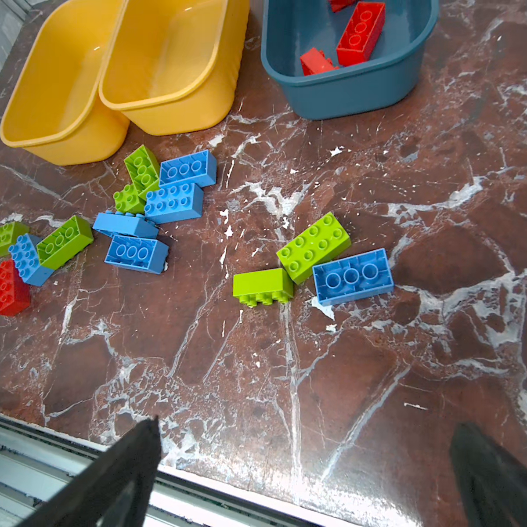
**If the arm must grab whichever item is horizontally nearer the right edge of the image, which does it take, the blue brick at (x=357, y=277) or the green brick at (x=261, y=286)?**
The blue brick

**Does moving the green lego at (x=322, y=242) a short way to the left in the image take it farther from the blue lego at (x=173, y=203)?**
No

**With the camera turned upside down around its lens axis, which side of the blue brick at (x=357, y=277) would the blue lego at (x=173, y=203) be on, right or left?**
Right

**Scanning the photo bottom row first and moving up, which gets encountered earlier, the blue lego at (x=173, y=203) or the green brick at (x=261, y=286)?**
The green brick

